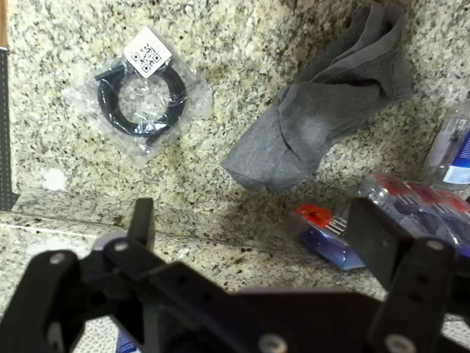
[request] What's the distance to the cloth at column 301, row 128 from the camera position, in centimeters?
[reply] That's 51.2 cm.
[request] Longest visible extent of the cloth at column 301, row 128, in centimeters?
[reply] It measures roughly 32.0 cm.
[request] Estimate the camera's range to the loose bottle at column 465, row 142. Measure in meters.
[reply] 0.554 m, roughly.
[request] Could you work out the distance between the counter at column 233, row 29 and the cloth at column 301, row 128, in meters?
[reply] Around 0.173 m, point to point.
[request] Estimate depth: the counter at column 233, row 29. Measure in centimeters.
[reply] 51.7 cm or so.
